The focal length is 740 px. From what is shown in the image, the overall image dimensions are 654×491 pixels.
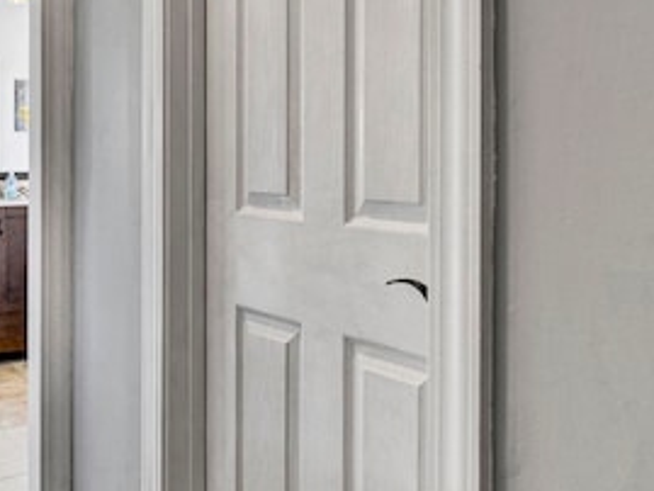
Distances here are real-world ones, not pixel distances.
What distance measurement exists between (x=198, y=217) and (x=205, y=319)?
0.73ft

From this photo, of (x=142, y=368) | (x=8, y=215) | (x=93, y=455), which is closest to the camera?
(x=142, y=368)

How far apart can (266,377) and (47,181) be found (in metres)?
0.99

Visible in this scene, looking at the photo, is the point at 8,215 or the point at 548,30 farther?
the point at 8,215

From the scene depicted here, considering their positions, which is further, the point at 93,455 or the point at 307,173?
the point at 93,455

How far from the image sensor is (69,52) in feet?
6.62

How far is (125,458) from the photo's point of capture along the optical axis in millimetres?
1803

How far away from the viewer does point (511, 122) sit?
81 cm

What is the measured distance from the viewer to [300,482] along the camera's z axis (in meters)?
1.40

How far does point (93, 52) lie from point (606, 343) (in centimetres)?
157

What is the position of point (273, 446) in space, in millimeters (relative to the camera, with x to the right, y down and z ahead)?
(-108, 381, 1458)

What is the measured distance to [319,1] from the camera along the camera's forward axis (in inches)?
50.2

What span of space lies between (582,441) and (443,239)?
0.25 m

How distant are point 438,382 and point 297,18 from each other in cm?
75

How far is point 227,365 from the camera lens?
156cm

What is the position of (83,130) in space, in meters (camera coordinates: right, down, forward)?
(-0.67, -0.32, 1.97)

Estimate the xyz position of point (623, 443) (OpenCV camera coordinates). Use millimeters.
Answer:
(280, 186, 753)

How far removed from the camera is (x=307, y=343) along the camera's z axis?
4.49 ft

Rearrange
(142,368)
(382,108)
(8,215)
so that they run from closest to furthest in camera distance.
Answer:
(382,108)
(142,368)
(8,215)

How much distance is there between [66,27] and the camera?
6.60 ft

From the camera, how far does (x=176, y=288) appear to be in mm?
1564

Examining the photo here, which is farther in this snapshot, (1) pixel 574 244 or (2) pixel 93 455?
(2) pixel 93 455

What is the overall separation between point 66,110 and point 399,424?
136 cm
